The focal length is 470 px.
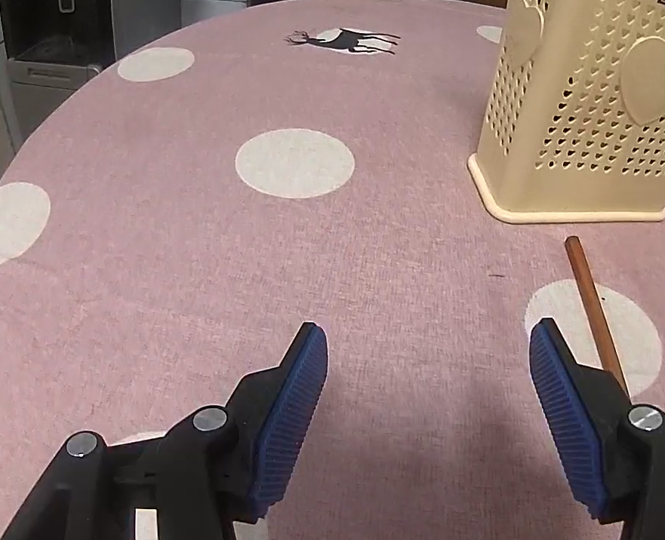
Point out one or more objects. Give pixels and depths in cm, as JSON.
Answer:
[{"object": "round table", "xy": [141, 234], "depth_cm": 22.1}]

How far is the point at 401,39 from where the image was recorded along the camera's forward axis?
410 mm

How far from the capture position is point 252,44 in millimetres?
383

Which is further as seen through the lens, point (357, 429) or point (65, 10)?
point (65, 10)

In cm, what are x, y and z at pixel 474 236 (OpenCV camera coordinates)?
(7.2, -1.7, 22.8)

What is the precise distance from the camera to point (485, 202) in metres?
0.24

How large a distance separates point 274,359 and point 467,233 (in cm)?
11.8

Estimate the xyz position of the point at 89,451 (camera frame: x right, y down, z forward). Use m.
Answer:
(-0.047, 0.035, 0.074)

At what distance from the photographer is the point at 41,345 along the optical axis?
17.4 centimetres

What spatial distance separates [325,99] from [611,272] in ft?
0.73

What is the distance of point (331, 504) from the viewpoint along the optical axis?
0.467 ft

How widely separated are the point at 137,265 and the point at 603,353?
21.6cm

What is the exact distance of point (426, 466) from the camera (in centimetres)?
15.1

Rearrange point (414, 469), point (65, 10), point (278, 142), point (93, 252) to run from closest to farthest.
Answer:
1. point (414, 469)
2. point (93, 252)
3. point (278, 142)
4. point (65, 10)

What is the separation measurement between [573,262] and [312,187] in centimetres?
14.5

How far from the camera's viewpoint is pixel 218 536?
0.194ft

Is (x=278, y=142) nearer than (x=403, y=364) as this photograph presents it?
No

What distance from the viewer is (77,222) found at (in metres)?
0.22
